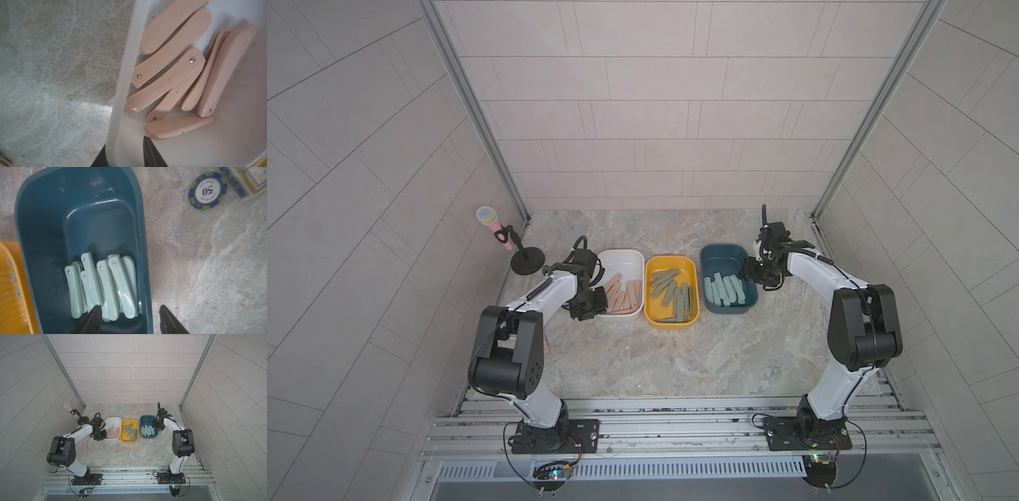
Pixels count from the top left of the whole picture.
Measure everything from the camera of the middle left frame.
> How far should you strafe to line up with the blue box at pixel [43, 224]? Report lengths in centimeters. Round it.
14 centimeters left
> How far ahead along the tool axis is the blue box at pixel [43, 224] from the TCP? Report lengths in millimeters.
95 millimeters
